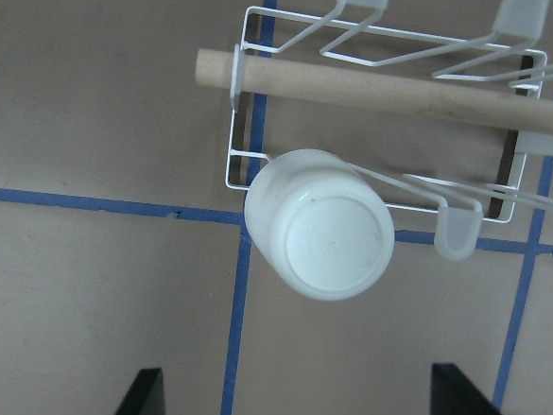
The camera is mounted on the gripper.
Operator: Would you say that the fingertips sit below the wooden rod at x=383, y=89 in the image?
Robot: Yes
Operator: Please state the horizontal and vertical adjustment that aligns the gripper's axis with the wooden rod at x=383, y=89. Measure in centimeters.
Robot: Right 3.5 centimeters, up 10.7 centimeters
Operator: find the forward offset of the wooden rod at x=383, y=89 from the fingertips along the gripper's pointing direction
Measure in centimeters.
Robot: About 1.8 centimeters
